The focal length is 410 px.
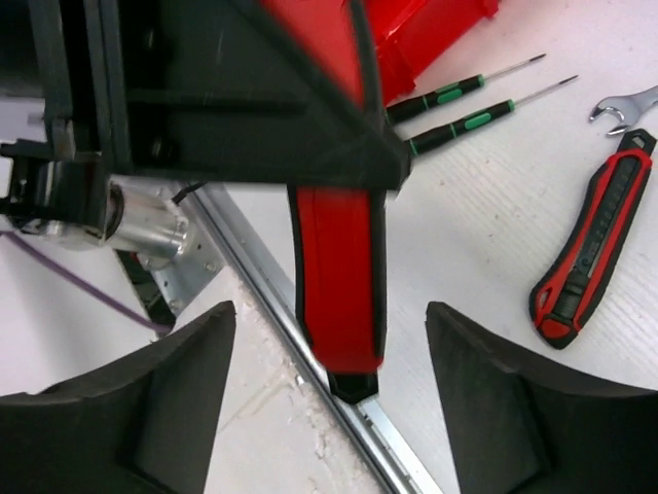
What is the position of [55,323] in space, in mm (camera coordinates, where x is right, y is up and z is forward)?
(-369, -98, 530)

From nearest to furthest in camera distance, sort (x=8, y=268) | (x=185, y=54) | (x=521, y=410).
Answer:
(x=521, y=410)
(x=185, y=54)
(x=8, y=268)

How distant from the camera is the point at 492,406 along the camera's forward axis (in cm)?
9.1

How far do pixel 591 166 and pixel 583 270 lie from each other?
3.19 inches

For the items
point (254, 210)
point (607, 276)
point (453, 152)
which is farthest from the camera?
point (254, 210)

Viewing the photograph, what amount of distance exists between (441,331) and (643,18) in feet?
1.064

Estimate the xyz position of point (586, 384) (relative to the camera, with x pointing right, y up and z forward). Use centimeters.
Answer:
(4.5, -2.4, 7.2)

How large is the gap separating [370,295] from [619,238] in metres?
0.226

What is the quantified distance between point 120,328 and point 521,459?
491 millimetres

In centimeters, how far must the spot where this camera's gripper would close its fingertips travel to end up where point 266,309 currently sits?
25.4

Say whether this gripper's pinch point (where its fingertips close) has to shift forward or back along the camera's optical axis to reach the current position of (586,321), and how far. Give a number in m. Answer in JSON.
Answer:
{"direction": "forward", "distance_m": 0.121}

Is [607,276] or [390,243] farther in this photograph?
[390,243]

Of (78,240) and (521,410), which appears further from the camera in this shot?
(78,240)

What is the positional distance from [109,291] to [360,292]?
46.2 centimetres

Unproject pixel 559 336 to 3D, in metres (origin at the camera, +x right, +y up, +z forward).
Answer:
(0.154, -0.059, 0.273)

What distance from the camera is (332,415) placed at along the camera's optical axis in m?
0.343

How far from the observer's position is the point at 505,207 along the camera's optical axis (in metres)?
0.317

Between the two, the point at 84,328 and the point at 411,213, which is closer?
the point at 411,213

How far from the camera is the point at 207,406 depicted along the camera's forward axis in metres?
0.120

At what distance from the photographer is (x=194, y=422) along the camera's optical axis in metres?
0.109

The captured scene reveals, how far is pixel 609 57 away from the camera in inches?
11.95

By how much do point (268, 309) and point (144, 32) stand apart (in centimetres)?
30.6

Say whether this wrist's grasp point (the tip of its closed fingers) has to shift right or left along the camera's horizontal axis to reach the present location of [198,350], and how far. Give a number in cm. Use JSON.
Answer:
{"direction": "left", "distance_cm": 3.6}

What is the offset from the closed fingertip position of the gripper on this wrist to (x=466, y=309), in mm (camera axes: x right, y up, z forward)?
(106, -23, 168)

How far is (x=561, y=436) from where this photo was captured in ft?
0.207

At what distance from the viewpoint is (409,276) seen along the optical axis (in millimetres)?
341

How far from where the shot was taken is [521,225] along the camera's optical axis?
0.309m
